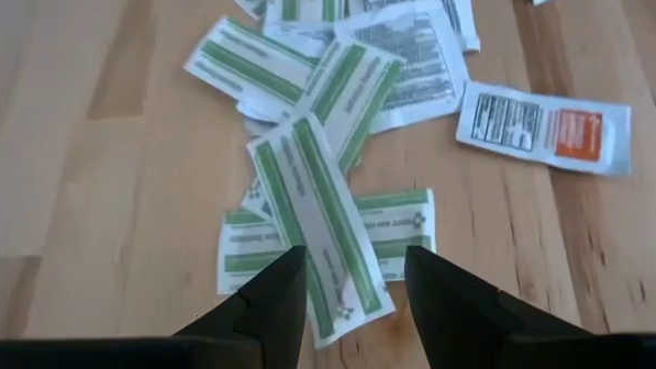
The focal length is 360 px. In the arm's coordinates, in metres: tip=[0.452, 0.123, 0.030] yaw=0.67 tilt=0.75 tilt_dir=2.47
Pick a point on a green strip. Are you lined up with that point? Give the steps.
Green strip: at (351, 252)
Where the gripper would land if lowered vertically: (369, 272)
Offset right in the picture ≈ -0.007 m
Offset up in the picture ≈ 0.008 m
Picture right, in the arm's axes = (cos(yaw), sin(yaw)) = (cos(0.67), sin(0.67)) = (0.784, 0.621)
Picture up, in the arm's axes = (-sin(yaw), cos(yaw)) = (-0.621, 0.784)
Move = offset right × picture right + offset up × picture up = -0.007 × (0.784, 0.621) + 0.008 × (-0.621, 0.784) = (-0.010, 0.002) m
Target = tip + move = (0.452, 0.123) + (-0.010, 0.002) = (0.442, 0.125) m
Distance to move = √((-0.010)² + 0.002²) = 0.010 m
Lined up (within 0.02 m)? 0.010 < 0.02, so yes
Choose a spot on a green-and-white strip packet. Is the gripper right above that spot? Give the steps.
Green-and-white strip packet: at (312, 204)
Where the gripper would land if lowered vertically: (369, 272)
Offset right in the picture ≈ -0.022 m
Offset up in the picture ≈ 0.027 m
Picture right, in the arm's axes = (cos(yaw), sin(yaw)) = (cos(0.67), sin(0.67)) = (0.784, 0.621)
Picture up, in the arm's axes = (-sin(yaw), cos(yaw)) = (-0.621, 0.784)
Move = offset right × picture right + offset up × picture up = -0.022 × (0.784, 0.621) + 0.027 × (-0.621, 0.784) = (-0.034, 0.008) m
Target = tip + move = (0.452, 0.123) + (-0.034, 0.008) = (0.418, 0.131) m
Distance to move = √((-0.034)² + 0.008²) = 0.035 m
Lined up (within 0.02 m)? 0.035 ≥ 0.02, so no
